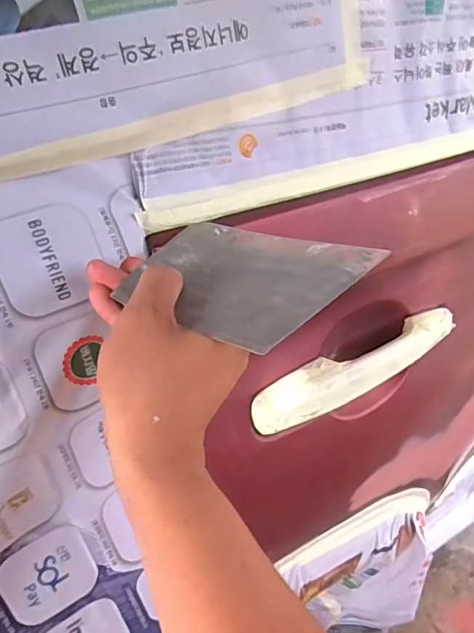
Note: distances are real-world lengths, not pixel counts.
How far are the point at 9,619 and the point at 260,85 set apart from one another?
0.412 m

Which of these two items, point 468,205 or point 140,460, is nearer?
point 140,460

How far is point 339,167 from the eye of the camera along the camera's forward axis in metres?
0.399

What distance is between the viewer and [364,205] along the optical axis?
0.420m

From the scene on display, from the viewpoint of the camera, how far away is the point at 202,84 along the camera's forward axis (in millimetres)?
320

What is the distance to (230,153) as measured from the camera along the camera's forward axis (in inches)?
13.79

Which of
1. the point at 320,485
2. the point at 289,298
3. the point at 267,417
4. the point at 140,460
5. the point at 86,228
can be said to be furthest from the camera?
the point at 320,485

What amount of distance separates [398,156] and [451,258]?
13.4cm

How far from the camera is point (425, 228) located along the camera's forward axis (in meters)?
0.455

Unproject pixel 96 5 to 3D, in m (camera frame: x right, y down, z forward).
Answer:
(-0.080, -0.177, 0.276)

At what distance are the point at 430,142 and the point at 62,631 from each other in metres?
0.505

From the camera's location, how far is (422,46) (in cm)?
40.6

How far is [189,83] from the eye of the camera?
0.315m

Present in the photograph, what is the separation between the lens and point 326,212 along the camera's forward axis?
0.404m

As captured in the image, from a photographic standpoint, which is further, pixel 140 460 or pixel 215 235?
pixel 215 235

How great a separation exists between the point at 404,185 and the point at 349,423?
0.767 ft

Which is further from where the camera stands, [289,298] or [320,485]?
[320,485]

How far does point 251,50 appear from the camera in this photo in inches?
12.91

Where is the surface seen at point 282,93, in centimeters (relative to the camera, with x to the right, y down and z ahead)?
(3.3, -16.2, 35.1)

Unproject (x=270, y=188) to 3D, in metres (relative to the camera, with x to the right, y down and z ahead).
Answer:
(0.026, -0.099, 0.372)

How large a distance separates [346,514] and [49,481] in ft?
1.068

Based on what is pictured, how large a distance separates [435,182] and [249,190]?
20.0 centimetres

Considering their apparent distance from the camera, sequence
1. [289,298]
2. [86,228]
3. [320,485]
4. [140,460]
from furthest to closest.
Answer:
1. [320,485]
2. [86,228]
3. [289,298]
4. [140,460]
